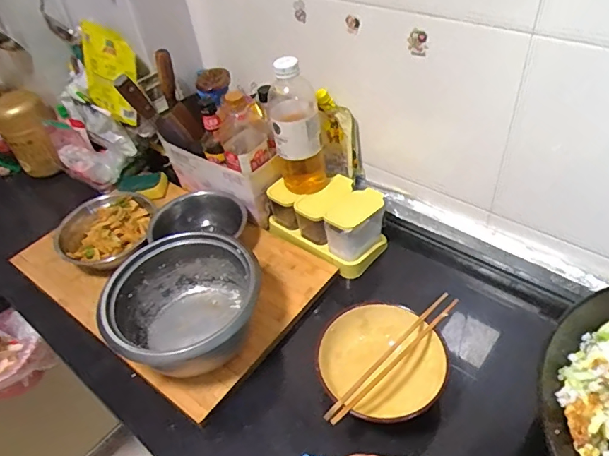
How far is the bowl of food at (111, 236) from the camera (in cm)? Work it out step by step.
Edge pixels: (55, 231), (148, 231)
Actual span ≈ 18.3 cm
Span in pixels = 148 - 55 = 93 px
Focal length ≈ 470 px
Distance from the camera = focal length · actual span / span in pixels = 470 · 18.3 / 93 = 92.5 cm
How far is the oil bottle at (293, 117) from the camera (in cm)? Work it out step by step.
Edge pixels: (279, 58), (312, 193)
Actual span ≈ 24.1 cm
Span in pixels = √((312 - 279)² + (193 - 58)²) = 139 px
Distance from the camera = focal length · actual span / span in pixels = 470 · 24.1 / 139 = 81.5 cm
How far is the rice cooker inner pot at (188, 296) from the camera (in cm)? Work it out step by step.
Edge pixels: (97, 305), (255, 304)
Actual span ≈ 24.5 cm
Span in pixels = √((255 - 97)² + (305 - 304)²) = 158 px
Distance from the camera = focal length · actual span / span in pixels = 470 · 24.5 / 158 = 72.9 cm
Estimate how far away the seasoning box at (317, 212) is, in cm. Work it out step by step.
Edge pixels: (274, 182), (383, 252)
Actual span ≈ 23.7 cm
Span in pixels = √((383 - 274)² + (252 - 182)²) = 130 px
Distance from the camera = focal length · actual span / span in pixels = 470 · 23.7 / 130 = 85.7 cm
